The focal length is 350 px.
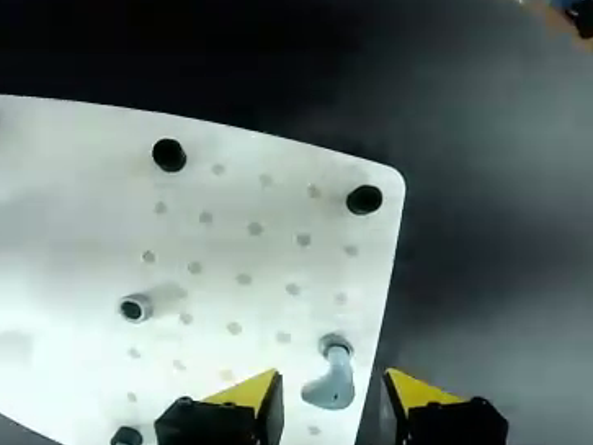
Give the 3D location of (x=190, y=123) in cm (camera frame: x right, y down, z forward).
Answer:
(-4.6, -4.2, 13.9)

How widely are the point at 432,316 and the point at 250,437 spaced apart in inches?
4.32

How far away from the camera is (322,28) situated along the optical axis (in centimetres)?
16.1

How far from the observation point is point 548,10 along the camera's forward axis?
1.221 m

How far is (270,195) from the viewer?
14.0cm

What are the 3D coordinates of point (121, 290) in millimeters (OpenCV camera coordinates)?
(-72, 26, 127)

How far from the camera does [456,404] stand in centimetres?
7.7

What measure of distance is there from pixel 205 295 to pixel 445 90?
157 mm

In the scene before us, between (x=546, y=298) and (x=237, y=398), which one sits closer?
(x=237, y=398)

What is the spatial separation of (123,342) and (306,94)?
0.135 metres

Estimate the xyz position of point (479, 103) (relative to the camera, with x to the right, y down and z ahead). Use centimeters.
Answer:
(10.1, -7.0, 17.0)

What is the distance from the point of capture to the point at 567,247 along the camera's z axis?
16.9 centimetres

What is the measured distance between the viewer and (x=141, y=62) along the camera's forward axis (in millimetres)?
146

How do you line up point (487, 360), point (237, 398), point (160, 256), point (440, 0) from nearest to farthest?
point (237, 398), point (160, 256), point (487, 360), point (440, 0)

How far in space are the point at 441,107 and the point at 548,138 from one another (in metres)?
0.085

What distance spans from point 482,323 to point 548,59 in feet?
0.665

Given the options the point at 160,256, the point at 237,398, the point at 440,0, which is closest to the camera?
the point at 237,398

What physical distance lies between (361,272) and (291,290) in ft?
0.099

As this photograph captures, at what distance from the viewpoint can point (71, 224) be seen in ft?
0.414

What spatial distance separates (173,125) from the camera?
13.8cm

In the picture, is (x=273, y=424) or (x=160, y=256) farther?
(x=160, y=256)

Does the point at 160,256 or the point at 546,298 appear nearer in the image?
the point at 160,256

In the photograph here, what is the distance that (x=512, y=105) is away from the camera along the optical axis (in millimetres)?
174
